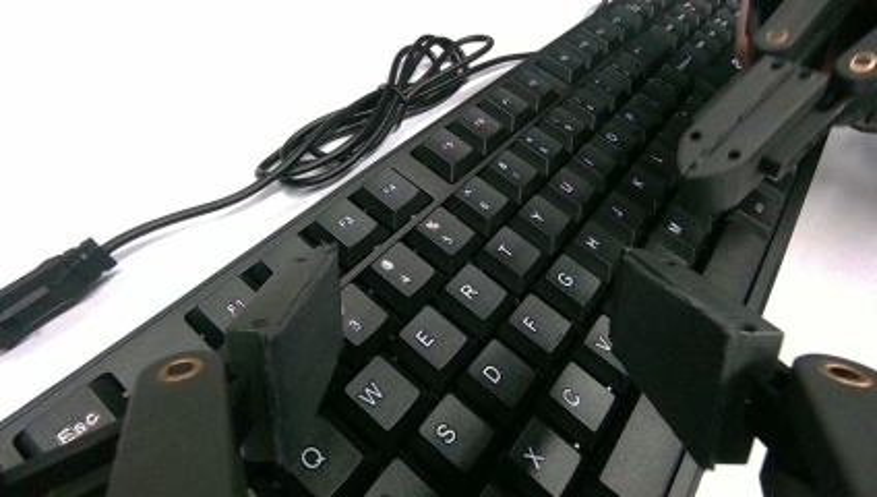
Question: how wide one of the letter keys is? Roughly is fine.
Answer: about 18 mm

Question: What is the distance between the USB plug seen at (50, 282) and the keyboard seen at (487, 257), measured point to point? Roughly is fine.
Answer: about 119 mm

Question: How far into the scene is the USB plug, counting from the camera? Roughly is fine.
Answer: about 119 mm

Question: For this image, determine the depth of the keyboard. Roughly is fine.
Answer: about 134 mm

